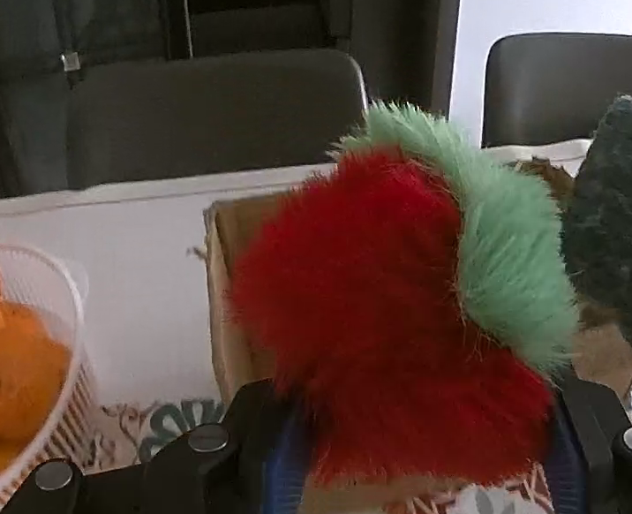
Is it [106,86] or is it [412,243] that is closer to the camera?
[412,243]

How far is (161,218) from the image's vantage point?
565mm

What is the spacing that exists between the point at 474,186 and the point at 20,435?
31.7 cm

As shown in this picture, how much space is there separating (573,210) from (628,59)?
0.672 metres

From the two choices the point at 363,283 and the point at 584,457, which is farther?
the point at 363,283

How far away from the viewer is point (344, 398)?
0.286 ft

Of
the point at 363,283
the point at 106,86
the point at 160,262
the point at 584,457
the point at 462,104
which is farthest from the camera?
the point at 462,104

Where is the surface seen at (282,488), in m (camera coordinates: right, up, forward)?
(-0.007, -0.037, 0.082)

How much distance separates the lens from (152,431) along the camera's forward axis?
38.2 centimetres

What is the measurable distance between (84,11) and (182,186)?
104.2cm

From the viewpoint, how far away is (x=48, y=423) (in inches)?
11.84

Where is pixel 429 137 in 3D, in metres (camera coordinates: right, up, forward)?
(0.023, 0.024, 0.106)

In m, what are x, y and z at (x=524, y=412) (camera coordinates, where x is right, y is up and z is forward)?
(0.036, -0.029, 0.089)

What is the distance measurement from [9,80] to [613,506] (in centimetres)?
175.9

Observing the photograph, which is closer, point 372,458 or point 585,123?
point 372,458

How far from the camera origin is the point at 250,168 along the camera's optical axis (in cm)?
62.3

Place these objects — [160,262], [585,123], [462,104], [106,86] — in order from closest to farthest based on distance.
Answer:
1. [160,262]
2. [106,86]
3. [585,123]
4. [462,104]

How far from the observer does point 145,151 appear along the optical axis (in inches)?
23.90

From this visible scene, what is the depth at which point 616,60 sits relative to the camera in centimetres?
64.6

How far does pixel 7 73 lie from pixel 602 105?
157.3cm

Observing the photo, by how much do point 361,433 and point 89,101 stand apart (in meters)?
0.600

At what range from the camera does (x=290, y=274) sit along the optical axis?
9.4 cm

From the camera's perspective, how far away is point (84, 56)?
1.392 meters
